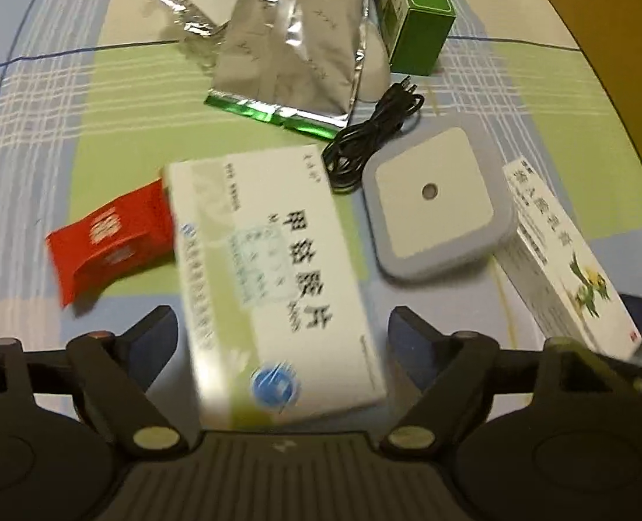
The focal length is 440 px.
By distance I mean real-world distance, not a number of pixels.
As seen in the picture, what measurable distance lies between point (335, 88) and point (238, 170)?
77mm

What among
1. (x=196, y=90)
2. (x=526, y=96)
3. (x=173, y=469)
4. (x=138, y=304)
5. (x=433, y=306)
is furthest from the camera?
(x=526, y=96)

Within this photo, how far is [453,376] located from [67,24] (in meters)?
0.321

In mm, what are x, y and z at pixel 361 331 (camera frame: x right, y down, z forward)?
(16, 28, 172)

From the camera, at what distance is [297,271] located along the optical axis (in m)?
0.176

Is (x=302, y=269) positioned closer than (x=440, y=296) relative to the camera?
Yes

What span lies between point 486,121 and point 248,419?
22.3 cm

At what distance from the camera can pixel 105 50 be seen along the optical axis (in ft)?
0.772

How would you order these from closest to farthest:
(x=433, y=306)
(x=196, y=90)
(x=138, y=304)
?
1. (x=138, y=304)
2. (x=433, y=306)
3. (x=196, y=90)

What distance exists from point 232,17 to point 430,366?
0.694 feet

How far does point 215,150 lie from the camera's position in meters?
0.221

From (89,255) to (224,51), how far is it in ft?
0.451

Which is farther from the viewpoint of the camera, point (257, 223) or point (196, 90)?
point (196, 90)

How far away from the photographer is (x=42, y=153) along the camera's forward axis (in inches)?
8.03

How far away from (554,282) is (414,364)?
113mm

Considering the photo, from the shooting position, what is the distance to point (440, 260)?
0.178 m

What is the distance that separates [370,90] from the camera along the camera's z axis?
0.245m

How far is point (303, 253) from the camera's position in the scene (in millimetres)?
179

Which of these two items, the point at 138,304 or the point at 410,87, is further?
the point at 410,87

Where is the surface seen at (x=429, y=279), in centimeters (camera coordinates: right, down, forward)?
(5.4, 1.0, 21.2)

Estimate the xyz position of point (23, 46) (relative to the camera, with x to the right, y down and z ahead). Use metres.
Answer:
(-0.210, -0.146, 0.227)

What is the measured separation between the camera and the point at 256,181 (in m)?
0.188

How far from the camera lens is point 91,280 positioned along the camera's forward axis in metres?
0.177
